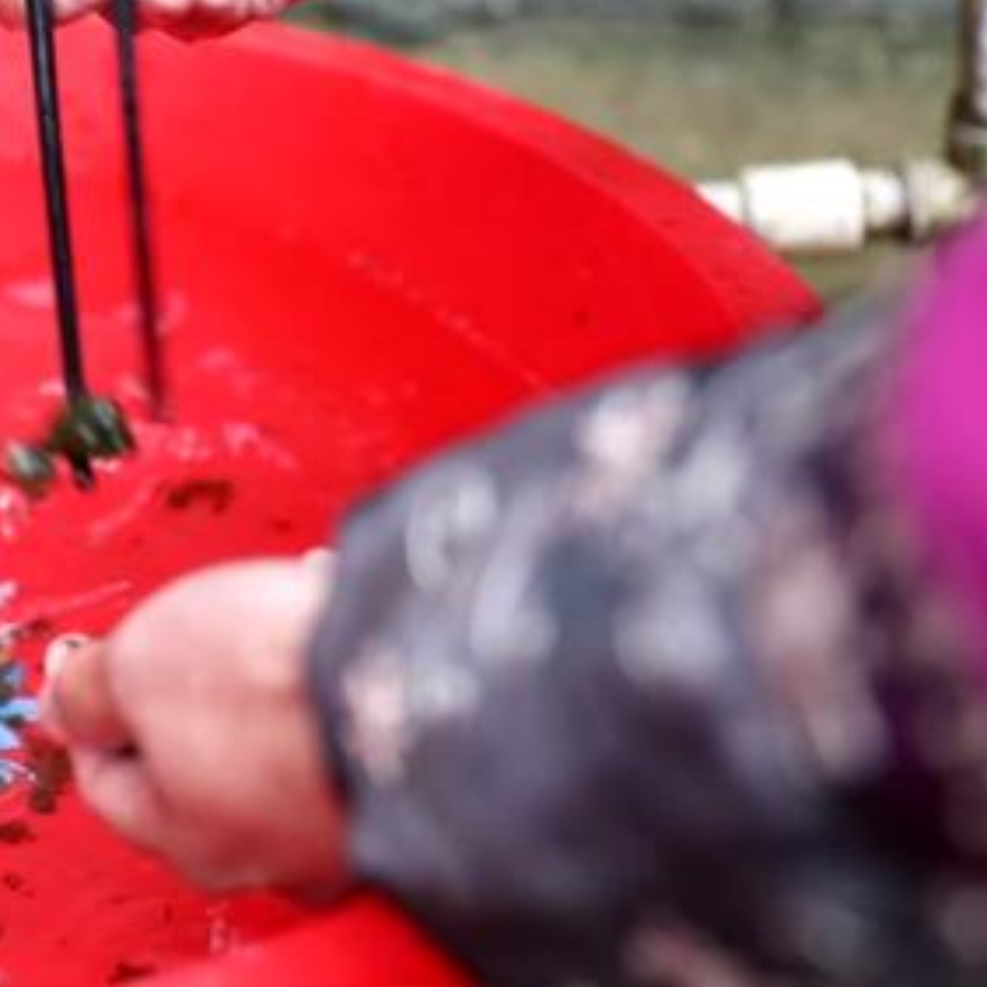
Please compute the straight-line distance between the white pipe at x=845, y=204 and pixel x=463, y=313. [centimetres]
Somewhere around 24.8 centimetres.
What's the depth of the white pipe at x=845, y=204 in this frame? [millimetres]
The camera is 1592 millimetres from the white pipe at x=845, y=204.
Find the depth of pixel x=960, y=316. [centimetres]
Roughly 82.2 centimetres.
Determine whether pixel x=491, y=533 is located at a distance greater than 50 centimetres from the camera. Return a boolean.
True
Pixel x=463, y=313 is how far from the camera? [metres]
Roughly 1.427 metres.
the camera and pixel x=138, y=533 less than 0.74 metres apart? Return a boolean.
False
